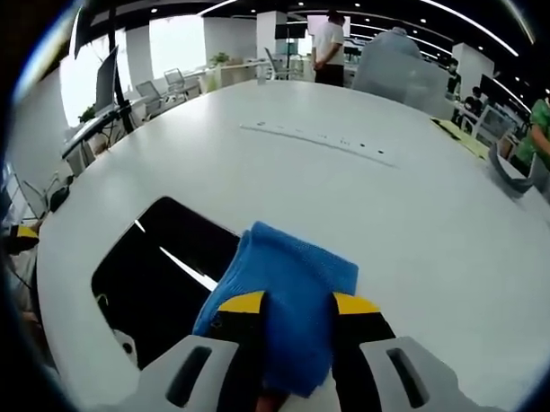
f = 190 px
the blue cleaning cloth at (288,304) camera depth:
105 mm.
3D dist the blue cleaning cloth at (288,304) to the surface at (165,79):
4255 mm.
the surface at (239,211) depth estimate:
195 mm.
distance from camera to the surface at (276,269):
121 mm.
the surface at (385,119) depth from viewpoint:
395 mm.
